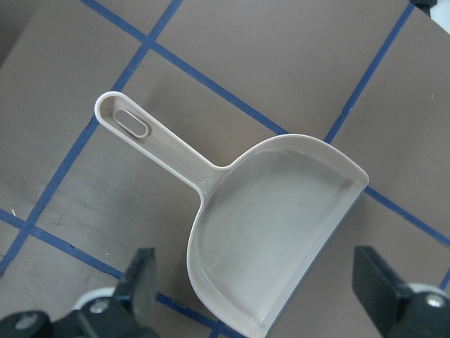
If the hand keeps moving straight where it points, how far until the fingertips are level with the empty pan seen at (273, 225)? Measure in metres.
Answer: 0.224 meters.
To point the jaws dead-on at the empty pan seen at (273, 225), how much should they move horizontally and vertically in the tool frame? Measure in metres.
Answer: Right: 0.035 meters, then down: 0.077 meters.
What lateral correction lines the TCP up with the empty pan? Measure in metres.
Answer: Right: 0.035 meters.
